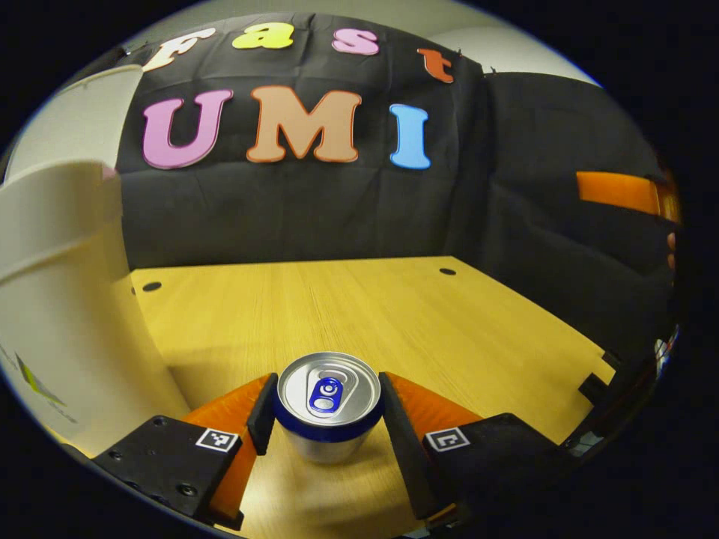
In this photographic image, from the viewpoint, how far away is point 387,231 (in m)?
0.829

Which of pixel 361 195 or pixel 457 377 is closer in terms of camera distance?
pixel 457 377

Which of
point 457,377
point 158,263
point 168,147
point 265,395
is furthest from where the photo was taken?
point 158,263

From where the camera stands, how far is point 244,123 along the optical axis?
51.8 cm

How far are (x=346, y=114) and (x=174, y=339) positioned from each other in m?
0.804

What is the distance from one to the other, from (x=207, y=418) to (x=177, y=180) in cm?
76.9

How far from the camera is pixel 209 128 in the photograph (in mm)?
486

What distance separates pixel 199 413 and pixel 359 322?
37.3 centimetres

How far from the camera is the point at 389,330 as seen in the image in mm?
416

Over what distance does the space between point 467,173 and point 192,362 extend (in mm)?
1025

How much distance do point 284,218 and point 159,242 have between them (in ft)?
1.437

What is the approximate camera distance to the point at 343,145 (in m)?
0.647

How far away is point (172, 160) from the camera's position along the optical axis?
48.5 cm

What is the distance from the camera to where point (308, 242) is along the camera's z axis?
0.765m

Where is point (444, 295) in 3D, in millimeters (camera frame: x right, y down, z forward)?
(218, 74, 576)

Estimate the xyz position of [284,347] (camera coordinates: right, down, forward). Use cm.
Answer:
(-11.6, 14.1, 34.1)

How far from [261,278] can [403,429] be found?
0.579 meters

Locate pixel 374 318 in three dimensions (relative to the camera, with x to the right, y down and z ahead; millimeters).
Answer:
(31, 108, 451)

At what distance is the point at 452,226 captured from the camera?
0.848 meters

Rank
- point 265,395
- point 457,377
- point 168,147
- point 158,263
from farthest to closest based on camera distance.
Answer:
point 158,263, point 168,147, point 457,377, point 265,395

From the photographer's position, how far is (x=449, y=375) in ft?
1.012

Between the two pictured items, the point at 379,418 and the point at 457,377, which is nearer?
the point at 379,418
